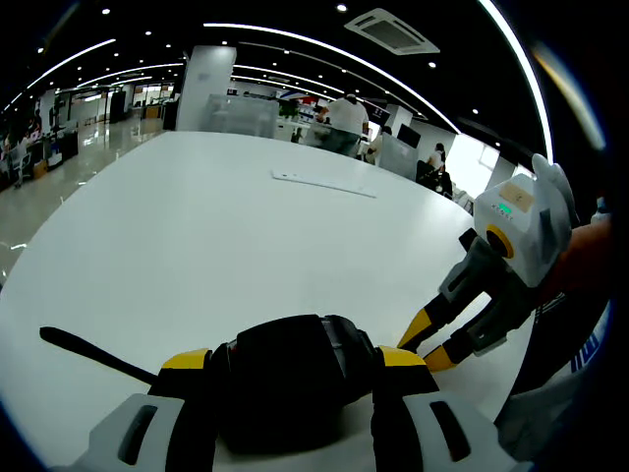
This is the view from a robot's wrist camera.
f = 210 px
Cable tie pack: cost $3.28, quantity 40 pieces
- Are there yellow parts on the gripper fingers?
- Yes, they have yellow parts.
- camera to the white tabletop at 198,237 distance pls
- Approx. 22.5 centimetres
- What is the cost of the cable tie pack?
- The cable tie pack costs $3.28.
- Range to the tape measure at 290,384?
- Approx. 6.9 centimetres
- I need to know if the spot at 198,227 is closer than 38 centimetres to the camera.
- Yes
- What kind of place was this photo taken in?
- It was taken in a large open office with a dark ceiling and bright strip lights.
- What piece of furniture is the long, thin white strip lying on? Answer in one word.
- Table
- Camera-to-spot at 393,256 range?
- Approx. 31.5 centimetres
